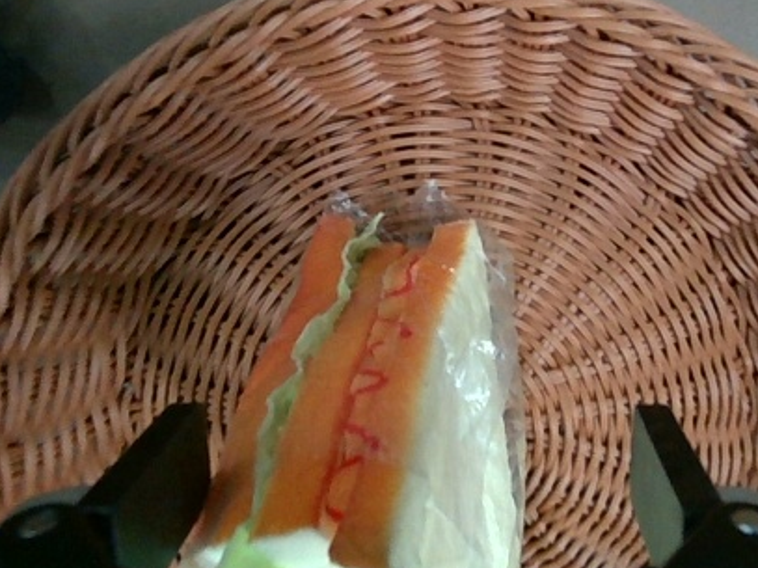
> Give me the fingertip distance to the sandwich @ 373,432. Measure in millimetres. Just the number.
23
